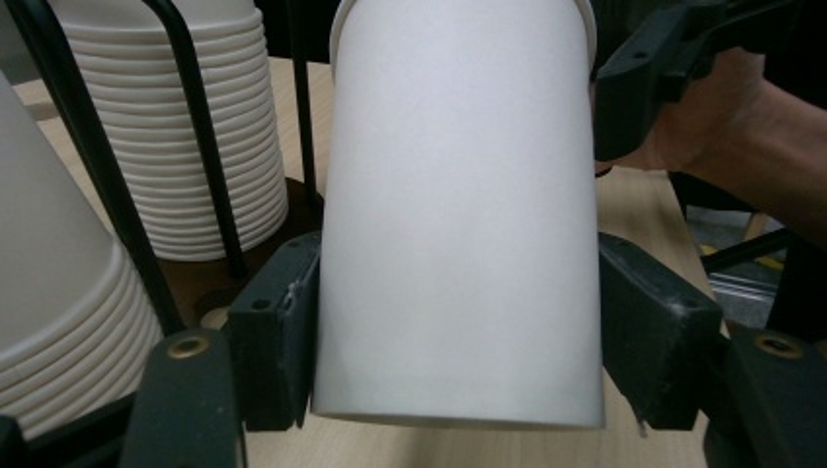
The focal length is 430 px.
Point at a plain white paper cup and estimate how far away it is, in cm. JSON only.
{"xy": [461, 297], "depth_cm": 6.1}
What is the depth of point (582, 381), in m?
0.064
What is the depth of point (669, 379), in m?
0.064
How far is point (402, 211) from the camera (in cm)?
6.5
